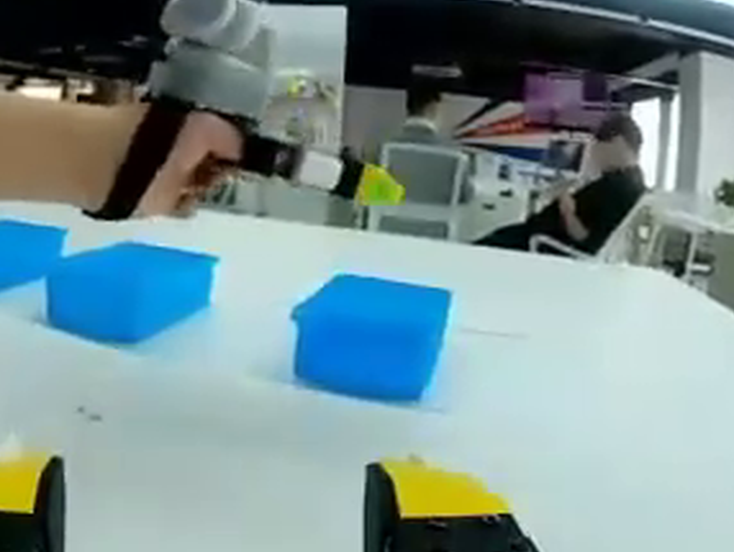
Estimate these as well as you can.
**Question:** Checking: how far is pixel column 499, row 435 from my camera right now? Tell me briefly.
**Answer:** Somewhere near 38.2 cm.

**Question:** Checking: how far is pixel column 327, row 173 from my camera right now? Tell me briefly.
**Answer:** Somewhere near 34.3 cm.

**Question:** Checking: how far is pixel column 170, row 278 from my camera right now? Tell me briefly.
**Answer:** Somewhere near 48.6 cm.

**Question:** Checking: how far is pixel column 627, row 16 from my camera right now? Tell me briefly.
**Answer:** Somewhere near 463.6 cm.

**Question:** Checking: how far is pixel column 80, row 142 from my camera right now? Tell me briefly.
**Answer:** Somewhere near 25.1 cm.

**Question:** Checking: how far is pixel column 494, row 26 from my camera right now? Tell me briefly.
**Answer:** Somewhere near 487.6 cm.

**Question:** What's the camera's distance to pixel column 340, row 358? Tell me briefly.
**Answer:** Estimated at 42.4 cm.

